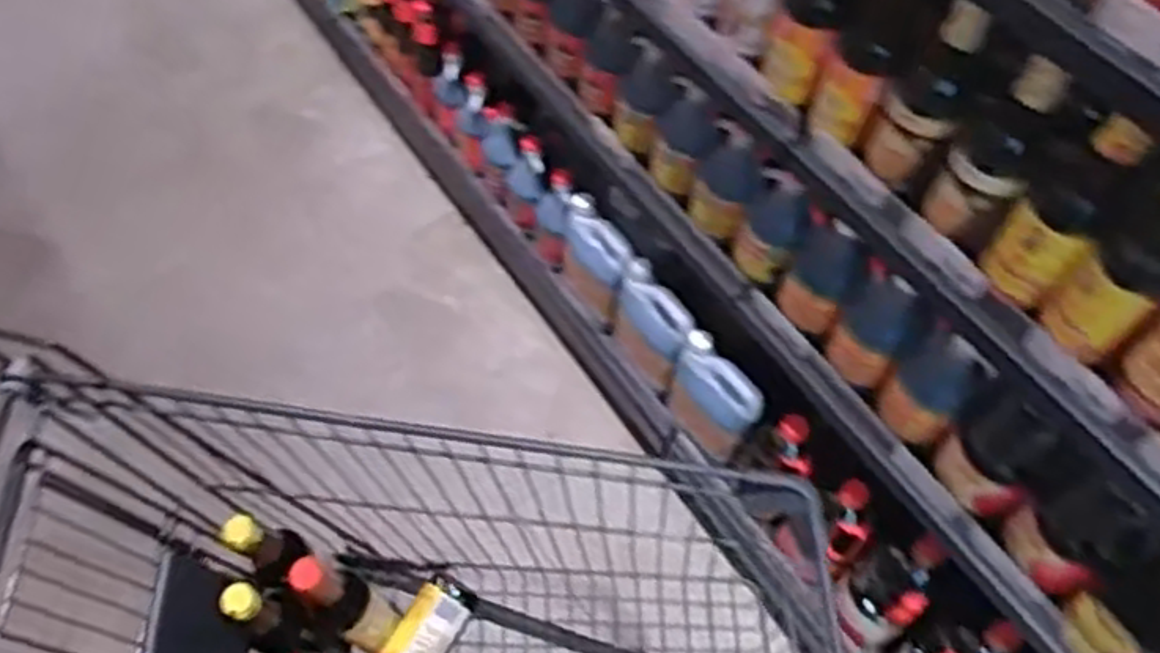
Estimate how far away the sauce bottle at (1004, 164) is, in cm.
81.3
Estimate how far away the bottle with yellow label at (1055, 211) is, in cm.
79.1
